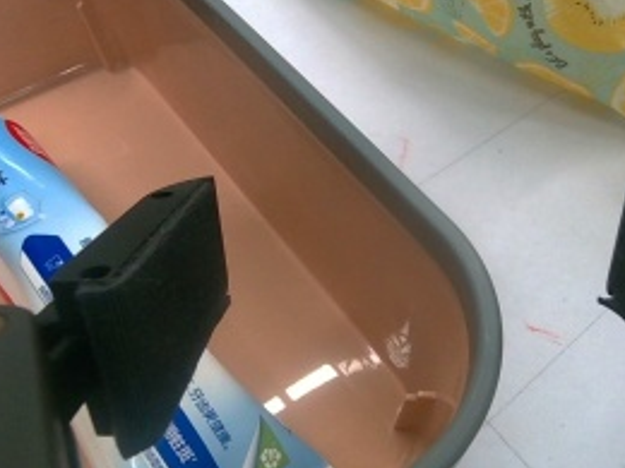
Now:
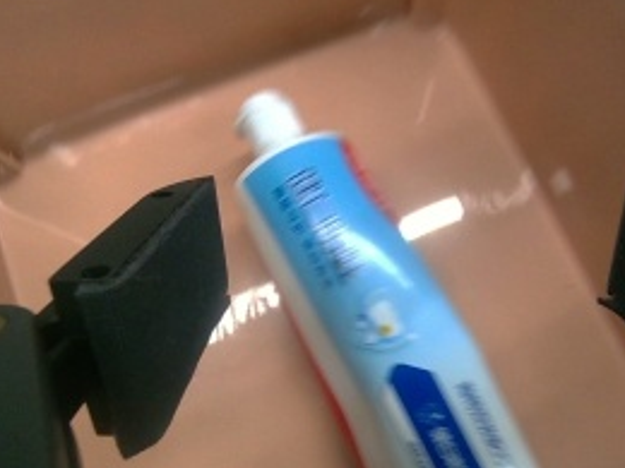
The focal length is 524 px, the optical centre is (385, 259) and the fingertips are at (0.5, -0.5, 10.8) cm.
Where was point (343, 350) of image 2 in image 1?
out of view
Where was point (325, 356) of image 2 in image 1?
out of view
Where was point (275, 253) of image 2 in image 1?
out of view
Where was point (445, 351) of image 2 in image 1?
[71, 221]
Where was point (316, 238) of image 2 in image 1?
out of view
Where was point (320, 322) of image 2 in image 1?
out of view
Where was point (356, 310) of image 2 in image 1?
[0, 209]
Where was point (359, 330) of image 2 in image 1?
[2, 221]
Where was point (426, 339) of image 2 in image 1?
[56, 217]
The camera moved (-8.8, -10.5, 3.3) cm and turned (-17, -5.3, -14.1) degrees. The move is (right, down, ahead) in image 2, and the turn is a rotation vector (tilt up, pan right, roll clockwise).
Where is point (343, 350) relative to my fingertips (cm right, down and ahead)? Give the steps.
In image 1: out of view, so can't triangulate
Depth ≈ 13.0 cm
Right of the camera = (x - centre x) · depth / focal length = (343 - 385) · 13.0 / 524 = -1.0 cm
Down from the camera = (y - centre y) · depth / focal length = (350 - 259) · 13.0 / 524 = 2.3 cm
Offset = (right, down, depth) - fingertips = (-1.0, 2.3, 13.0) - (0.5, -0.5, 10.8) = (-1.5, 2.8, 2.2) cm
Between the fingers? no
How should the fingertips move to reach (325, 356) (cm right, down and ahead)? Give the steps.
In image 1: out of view, so can't triangulate
Depth ≈ 13.6 cm
Right of the camera = (x - centre x) · depth / focal length = (325 - 385) · 13.6 / 524 = -1.6 cm
Down from the camera = (y - centre y) · depth / focal length = (356 - 259) · 13.6 / 524 = 2.5 cm
Offset = (right, down, depth) - fingertips = (-1.6, 2.5, 13.6) - (0.5, -0.5, 10.8) = (-2.1, 3.0, 2.8) cm
Between the fingers? no
